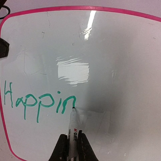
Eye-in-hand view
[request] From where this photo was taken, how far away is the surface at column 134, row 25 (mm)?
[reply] roughly 118 mm
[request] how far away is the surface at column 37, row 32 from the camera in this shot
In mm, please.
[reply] roughly 134 mm
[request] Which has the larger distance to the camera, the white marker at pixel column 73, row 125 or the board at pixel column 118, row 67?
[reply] the board
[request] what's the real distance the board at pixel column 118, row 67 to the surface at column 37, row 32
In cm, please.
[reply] roughly 10.9 cm
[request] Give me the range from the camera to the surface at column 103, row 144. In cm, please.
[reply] roughly 15.3 cm
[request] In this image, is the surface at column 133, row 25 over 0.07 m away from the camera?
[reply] yes
